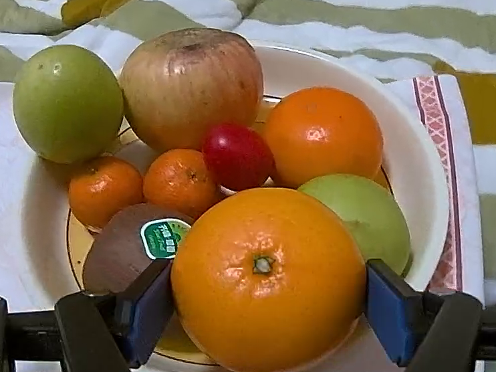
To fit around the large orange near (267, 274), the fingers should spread 1.9 inches.
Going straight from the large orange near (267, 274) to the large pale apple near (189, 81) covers 5.0 inches.
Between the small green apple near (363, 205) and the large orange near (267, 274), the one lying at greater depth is the small green apple.
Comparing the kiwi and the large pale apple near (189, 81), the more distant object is the large pale apple.
